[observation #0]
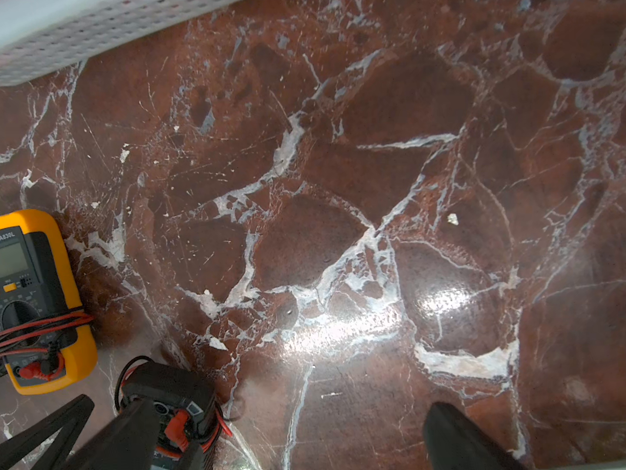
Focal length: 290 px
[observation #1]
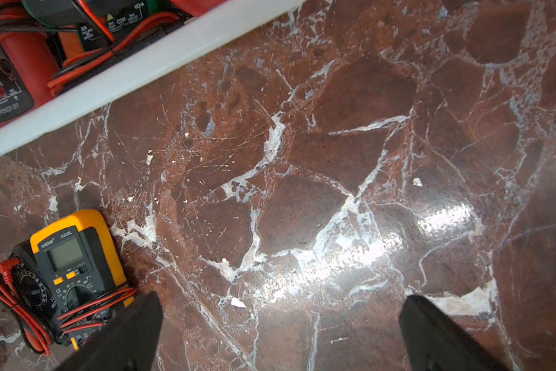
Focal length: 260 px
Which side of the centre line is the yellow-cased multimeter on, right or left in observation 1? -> Left.
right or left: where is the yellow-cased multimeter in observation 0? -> Left.
